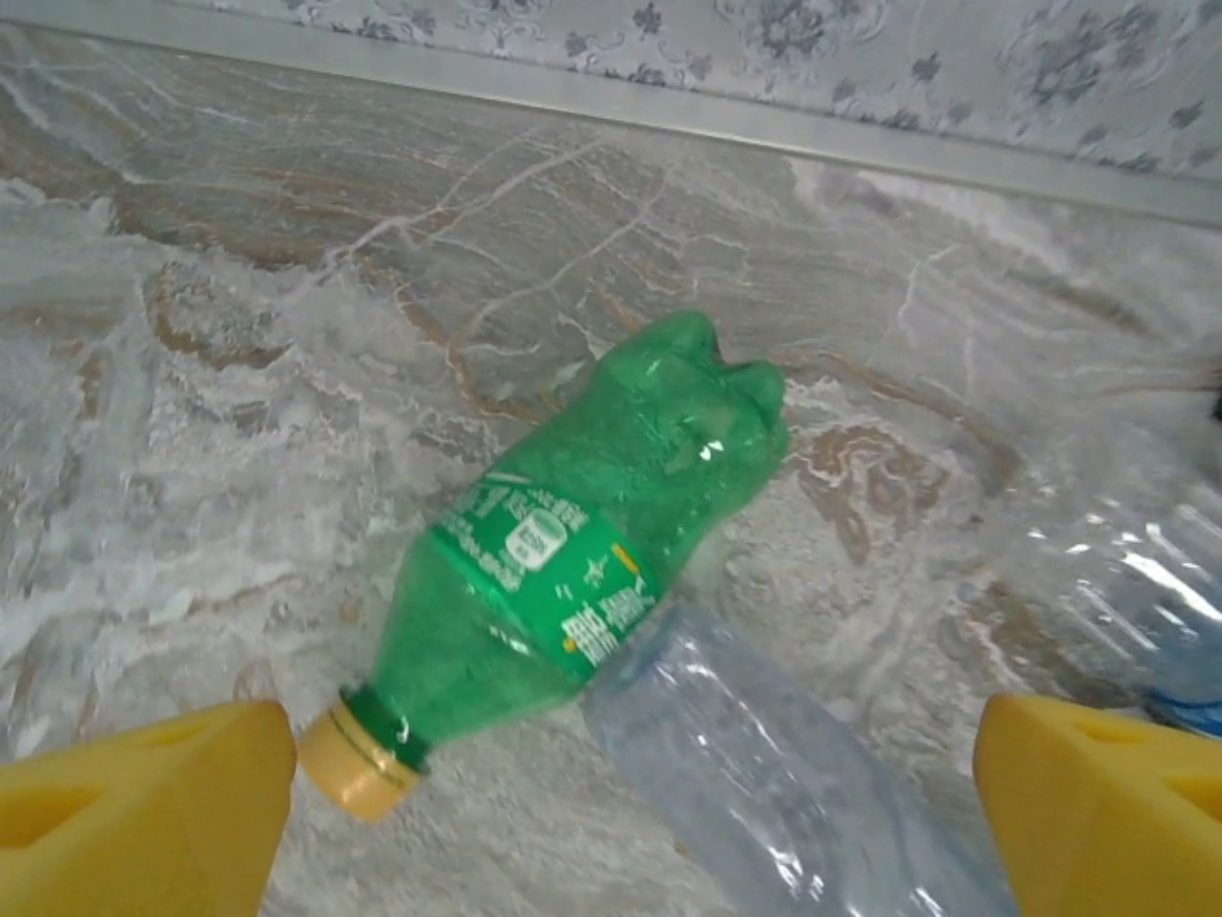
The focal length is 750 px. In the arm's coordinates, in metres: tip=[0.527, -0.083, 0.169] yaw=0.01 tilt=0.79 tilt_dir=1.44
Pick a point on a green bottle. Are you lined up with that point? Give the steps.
Green bottle: pixel (575, 554)
Going straight down, the gripper lands at: (567, 730)
Error right in the image ≈ -0.003 m
Error up in the image ≈ 0.041 m
Image right, in the arm's axes = (cos(yaw), sin(yaw)) = (cos(0.01), sin(0.01)) = (1.000, 0.010)
Image up, in the arm's axes = (-sin(yaw), cos(yaw)) = (-0.010, 1.000)
Move = error right × image right + error up × image up = -0.003 × (1.000, 0.010) + 0.041 × (-0.010, 1.000) = (-0.003, 0.041) m
Goal = tip + move = (0.527, -0.083) + (-0.003, 0.041) = (0.524, -0.042) m
Length of the move = √((-0.003)² + 0.041²) = 0.041 m
Lined up (within 0.02 m)? 0.041 ≥ 0.02, so no
